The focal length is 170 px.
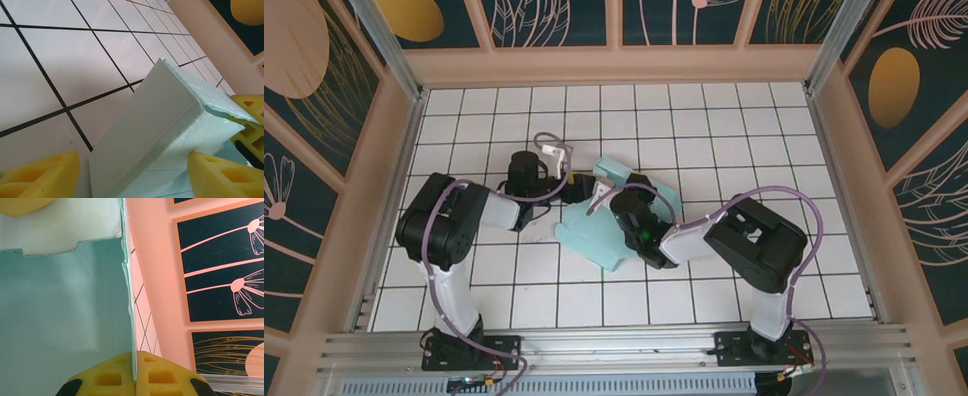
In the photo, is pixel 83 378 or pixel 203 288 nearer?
pixel 83 378

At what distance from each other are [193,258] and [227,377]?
478mm

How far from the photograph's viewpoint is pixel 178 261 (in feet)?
1.535

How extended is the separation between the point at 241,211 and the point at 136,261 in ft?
0.865

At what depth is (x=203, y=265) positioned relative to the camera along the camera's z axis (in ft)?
1.505

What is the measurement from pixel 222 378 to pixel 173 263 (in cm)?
48.3

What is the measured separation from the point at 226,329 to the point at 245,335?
0.201 feet

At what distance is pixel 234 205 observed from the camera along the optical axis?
379 millimetres

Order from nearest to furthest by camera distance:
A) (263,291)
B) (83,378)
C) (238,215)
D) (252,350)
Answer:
1. (83,378)
2. (238,215)
3. (263,291)
4. (252,350)

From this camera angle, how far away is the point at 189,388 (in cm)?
5.7

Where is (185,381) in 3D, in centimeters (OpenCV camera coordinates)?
(2.0, 3.0, 6.1)

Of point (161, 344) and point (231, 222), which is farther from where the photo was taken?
point (161, 344)

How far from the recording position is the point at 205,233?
420 millimetres

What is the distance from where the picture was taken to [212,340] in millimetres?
567

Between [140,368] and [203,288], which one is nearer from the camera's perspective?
[140,368]

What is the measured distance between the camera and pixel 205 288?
1.602 feet

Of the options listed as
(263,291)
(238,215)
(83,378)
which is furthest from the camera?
(263,291)

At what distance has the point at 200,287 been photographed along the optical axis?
490 mm

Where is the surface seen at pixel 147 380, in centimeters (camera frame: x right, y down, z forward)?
(0.6, 3.1, 6.2)

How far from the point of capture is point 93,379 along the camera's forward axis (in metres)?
0.064

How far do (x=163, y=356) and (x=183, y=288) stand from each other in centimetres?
29.7

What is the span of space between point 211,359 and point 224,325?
15.9cm

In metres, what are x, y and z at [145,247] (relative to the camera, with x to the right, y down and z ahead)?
(0.037, -0.137, 0.468)
